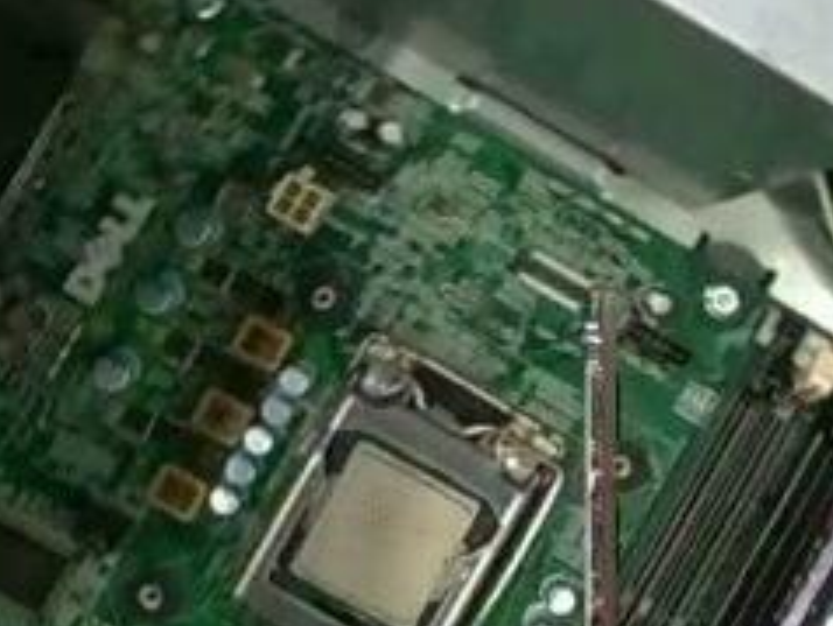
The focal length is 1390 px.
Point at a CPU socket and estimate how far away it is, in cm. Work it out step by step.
Pixel: (425, 487)
Edges: (302, 470), (495, 577)
Apparent span = √((495 - 302)² + (577 - 470)²) = 221 px
Physical span ≈ 4.8 cm
Distance = focal length × physical span / apparent span = 1390 × 4.8 / 221 = 30.2 cm
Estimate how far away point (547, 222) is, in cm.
30.9
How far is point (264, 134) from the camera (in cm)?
30.7
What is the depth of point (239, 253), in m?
0.305
